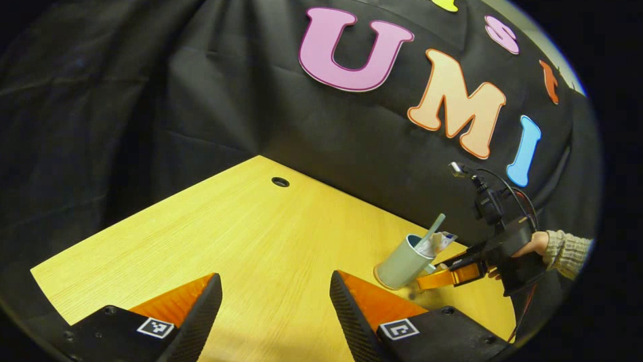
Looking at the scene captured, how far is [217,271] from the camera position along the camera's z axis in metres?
0.248

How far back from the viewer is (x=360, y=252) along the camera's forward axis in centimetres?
43.0

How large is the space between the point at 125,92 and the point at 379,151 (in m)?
0.841

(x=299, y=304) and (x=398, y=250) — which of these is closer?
(x=299, y=304)

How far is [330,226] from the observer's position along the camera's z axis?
1.599 feet

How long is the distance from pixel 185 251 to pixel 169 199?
147 millimetres

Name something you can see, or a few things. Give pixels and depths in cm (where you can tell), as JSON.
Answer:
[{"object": "toothpaste", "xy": [442, 243], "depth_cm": 32.0}, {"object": "pale green cup", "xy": [402, 264], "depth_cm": 34.7}, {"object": "knitted sleeve", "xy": [568, 253]}]

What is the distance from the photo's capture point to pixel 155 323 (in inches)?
2.02

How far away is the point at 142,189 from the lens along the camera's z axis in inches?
25.52

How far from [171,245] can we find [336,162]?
21.18 inches

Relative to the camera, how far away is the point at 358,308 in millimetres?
97

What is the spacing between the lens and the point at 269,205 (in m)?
0.466

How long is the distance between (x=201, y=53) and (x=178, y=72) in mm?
116

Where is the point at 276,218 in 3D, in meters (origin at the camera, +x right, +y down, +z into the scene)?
(-0.090, 0.088, 0.432)

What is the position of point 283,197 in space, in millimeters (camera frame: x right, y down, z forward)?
(-93, 46, 525)

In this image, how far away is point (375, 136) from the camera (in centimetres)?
63.2

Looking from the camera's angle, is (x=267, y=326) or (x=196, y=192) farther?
(x=196, y=192)

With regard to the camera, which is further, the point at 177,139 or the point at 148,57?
the point at 177,139
